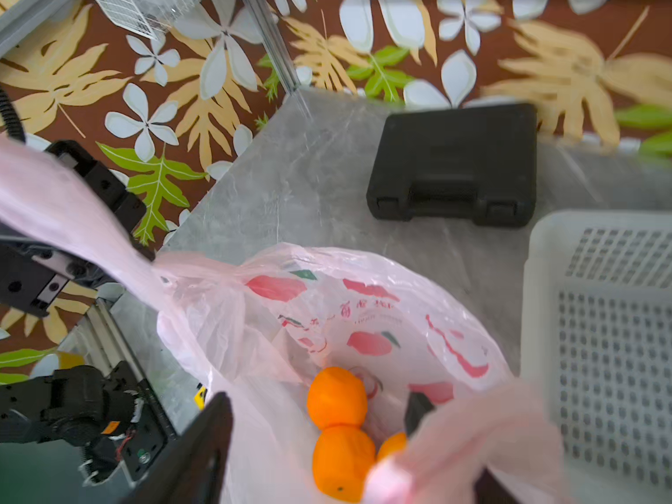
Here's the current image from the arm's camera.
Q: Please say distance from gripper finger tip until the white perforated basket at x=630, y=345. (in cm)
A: 42.1
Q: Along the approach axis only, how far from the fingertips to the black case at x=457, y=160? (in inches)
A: 15.4
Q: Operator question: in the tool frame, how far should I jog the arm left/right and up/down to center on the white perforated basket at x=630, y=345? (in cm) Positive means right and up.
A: [34.5, -15.6]
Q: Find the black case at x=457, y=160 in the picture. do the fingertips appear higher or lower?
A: lower
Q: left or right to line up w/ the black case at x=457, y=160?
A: right
